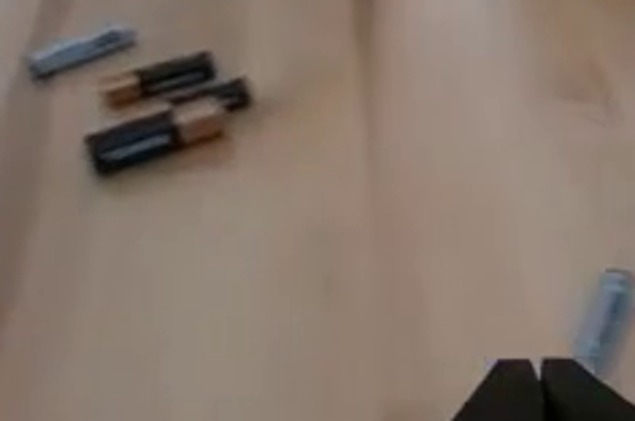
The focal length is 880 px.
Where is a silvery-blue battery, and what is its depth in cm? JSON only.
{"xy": [614, 298], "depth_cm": 24.9}
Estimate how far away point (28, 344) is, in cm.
25.3
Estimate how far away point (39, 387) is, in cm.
24.3
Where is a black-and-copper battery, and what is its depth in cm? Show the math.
Position in the image: (152, 136)
Edge pixels: (89, 158), (225, 112)
Apparent span = sqrt((225 - 89)^2 + (158 - 112)^2) = 144 px
True span: about 4.8 cm
Distance from the camera = focal length * true span / apparent span = 880 * 4.8 / 144 = 29.3 cm
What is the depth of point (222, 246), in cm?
27.8
